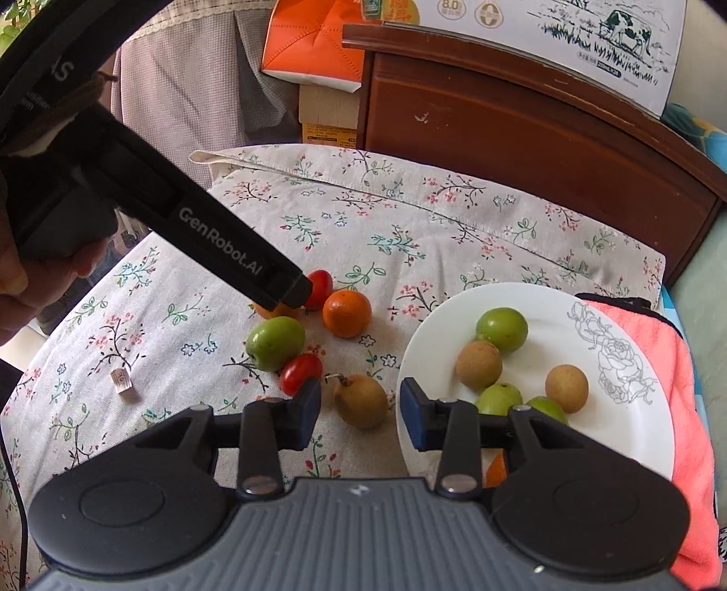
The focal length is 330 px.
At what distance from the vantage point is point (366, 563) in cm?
3.9

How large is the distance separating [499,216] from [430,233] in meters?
0.079

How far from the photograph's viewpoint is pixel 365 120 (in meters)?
0.346

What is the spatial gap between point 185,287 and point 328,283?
10.8 centimetres

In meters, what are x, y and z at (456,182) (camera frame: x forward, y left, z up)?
(0.311, -0.097, 0.122)

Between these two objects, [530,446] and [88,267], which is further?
[88,267]

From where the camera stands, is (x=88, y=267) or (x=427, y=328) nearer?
(x=88, y=267)

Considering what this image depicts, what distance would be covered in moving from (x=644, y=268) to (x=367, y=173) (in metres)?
0.334

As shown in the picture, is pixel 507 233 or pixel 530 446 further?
pixel 507 233

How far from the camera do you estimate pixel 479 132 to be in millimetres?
300

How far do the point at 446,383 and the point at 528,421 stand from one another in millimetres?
107

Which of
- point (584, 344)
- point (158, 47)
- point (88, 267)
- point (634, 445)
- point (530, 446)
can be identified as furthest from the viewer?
point (158, 47)

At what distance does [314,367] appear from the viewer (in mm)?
177

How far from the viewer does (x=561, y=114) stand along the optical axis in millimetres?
246

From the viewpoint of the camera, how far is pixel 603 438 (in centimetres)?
15.8

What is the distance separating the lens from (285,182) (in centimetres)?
33.6

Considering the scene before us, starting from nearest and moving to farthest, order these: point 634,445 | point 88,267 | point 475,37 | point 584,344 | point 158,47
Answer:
point 88,267
point 634,445
point 584,344
point 475,37
point 158,47

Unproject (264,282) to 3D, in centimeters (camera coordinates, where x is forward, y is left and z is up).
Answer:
(11.5, 3.3, 0.8)

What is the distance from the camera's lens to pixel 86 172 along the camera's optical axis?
0.227 ft

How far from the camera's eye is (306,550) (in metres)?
0.041

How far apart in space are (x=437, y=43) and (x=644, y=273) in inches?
12.91

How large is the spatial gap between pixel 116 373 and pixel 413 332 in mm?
193

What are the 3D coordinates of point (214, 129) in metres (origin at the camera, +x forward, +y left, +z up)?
(0.447, 0.228, 0.278)
